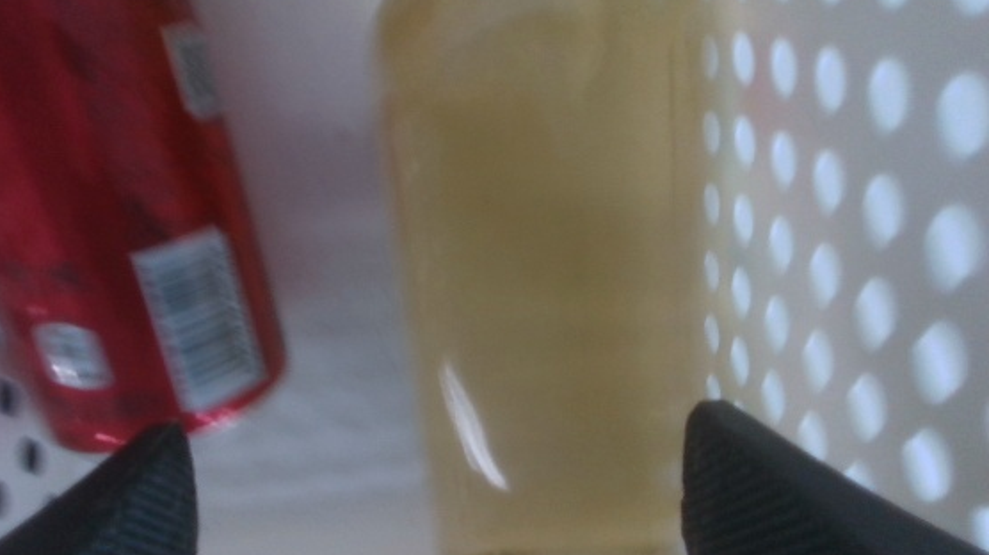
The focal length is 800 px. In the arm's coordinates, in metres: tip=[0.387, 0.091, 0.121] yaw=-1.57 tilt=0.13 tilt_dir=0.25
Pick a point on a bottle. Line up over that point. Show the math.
Bottle: at (536, 43)
Spot straight below the gripper: (450, 273)
Gap right in the image: about 0.024 m
Gap up in the image: about 0.060 m
Image right, in the arm's axes = (cos(yaw), sin(yaw)) = (cos(-1.57), sin(-1.57)) = (0.001, -1.000)
Image up, in the arm's axes = (-sin(yaw), cos(yaw)) = (1.000, 0.001)
Move = gap right * image right + gap up * image up = 0.024 * (0.001, -1.000) + 0.060 * (1.000, 0.001) = (0.060, -0.024) m
Goal = tip + move = (0.387, 0.091) + (0.060, -0.024) = (0.447, 0.067) m
Distance to move = sqrt(0.060^2 + (-0.024)^2) = 0.065 m
Already lined up (within 0.02 m)? 0.065 >= 0.02, so no
